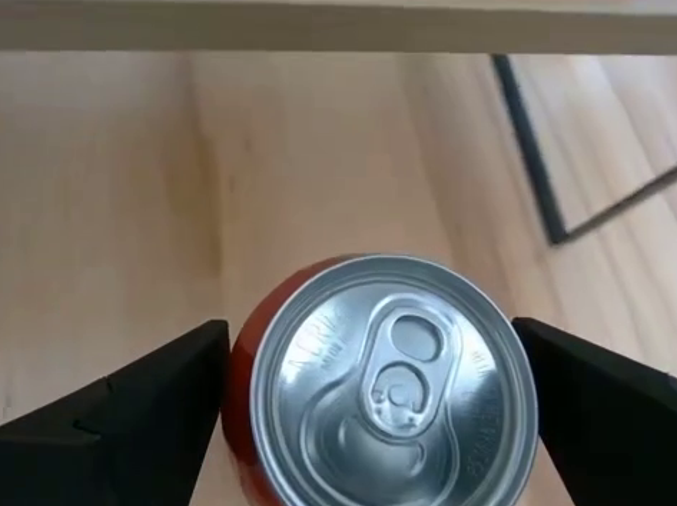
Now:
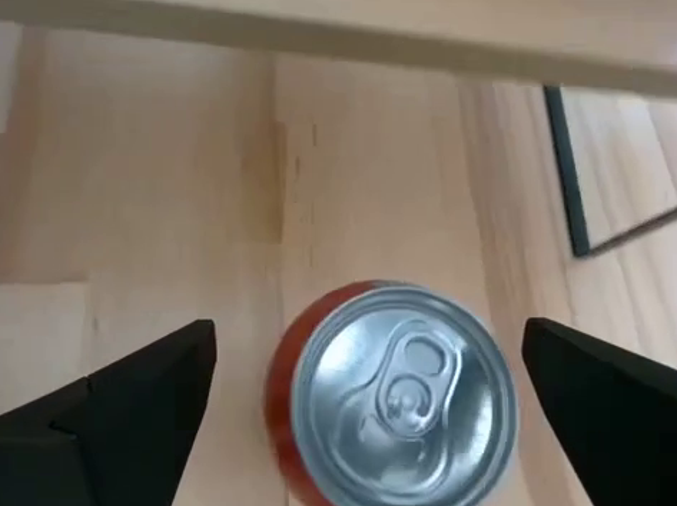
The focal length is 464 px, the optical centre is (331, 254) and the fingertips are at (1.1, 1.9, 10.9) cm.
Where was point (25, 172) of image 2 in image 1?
out of view
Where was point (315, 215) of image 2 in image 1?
[257, 238]
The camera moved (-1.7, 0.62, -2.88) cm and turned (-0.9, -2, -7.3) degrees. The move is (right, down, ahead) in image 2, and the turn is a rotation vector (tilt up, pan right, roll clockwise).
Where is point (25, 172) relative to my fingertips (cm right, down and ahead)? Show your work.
Same point in image 1: out of view, so can't triangulate
Estimated depth: about 22.8 cm
Right of the camera: about -15.2 cm
Down from the camera: about -4.1 cm
Offset = (right, down, depth) - fingertips = (-15.2, -4.1, 22.8) - (1.1, 1.9, 10.9) = (-16.3, -6.0, 11.9) cm
Is that point where the fingertips would close? no
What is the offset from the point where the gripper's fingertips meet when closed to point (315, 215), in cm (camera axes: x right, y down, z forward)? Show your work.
Same point in image 1: (257, 238)
Lens distortion: small
Without the rotation = (257, 238) rotated by (0.9, 2, 7.3) degrees = (277, 223)
Disparity in x = 277 - 315 = -38 px
Pixels from centre = 277 - 331 = -54 px
Depth = (focal length * move right - pixels from centre * move ahead) / disparity = (464 * (-1.7) - (-54) * (-2.88)) / (-38) = (-788.8 - 155.52) / (-38) = -944.32 / (-38) = 24.9 cm
Right of the camera = (x - centre x) * depth / focal length = (315 - 331) * 24.9 / 464 = -0.9 cm
Down from the camera = (y - centre y) * depth / focal length = (215 - 254) * 24.9 / 464 = -2.1 cm
Offset = (right, down, depth) - fingertips = (-0.9, -2.1, 24.9) - (1.1, 1.9, 10.9) = (-2.0, -4.0, 14.0) cm
Is that point where the fingertips would close? no
